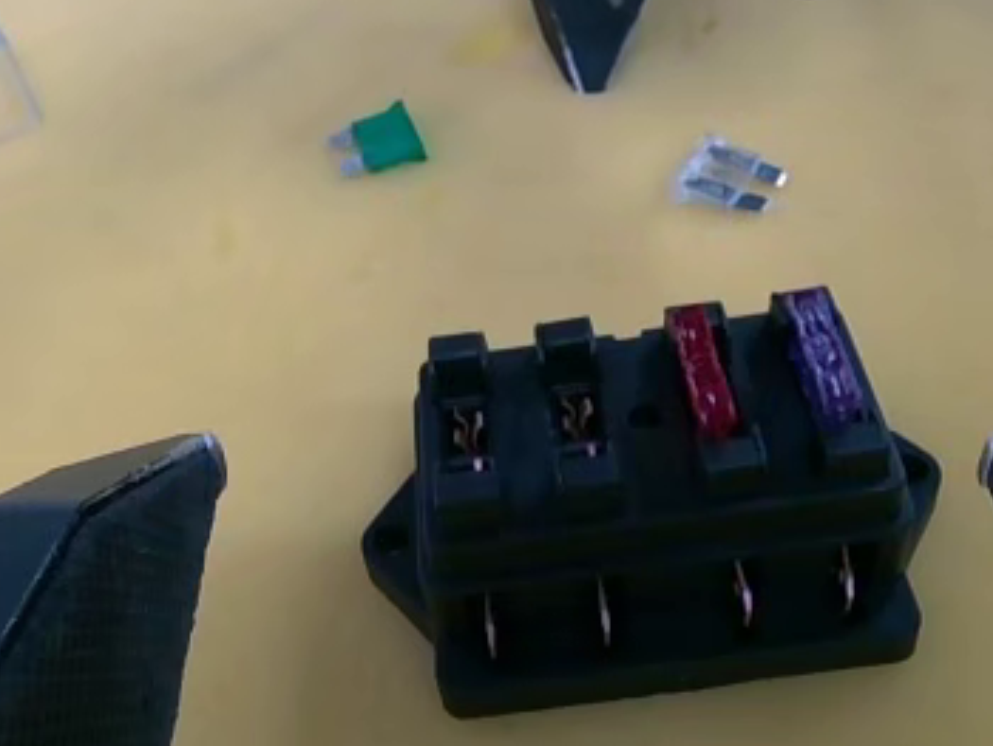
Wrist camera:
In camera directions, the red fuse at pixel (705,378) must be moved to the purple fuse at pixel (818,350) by 1.4 cm right, 0.4 cm up and 0.0 cm forward.
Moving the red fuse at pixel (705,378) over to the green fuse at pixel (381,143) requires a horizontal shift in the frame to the left.
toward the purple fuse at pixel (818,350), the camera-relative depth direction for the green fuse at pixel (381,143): closer
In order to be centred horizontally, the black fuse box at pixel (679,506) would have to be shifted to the left.
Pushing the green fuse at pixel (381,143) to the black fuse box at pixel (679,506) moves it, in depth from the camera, closer
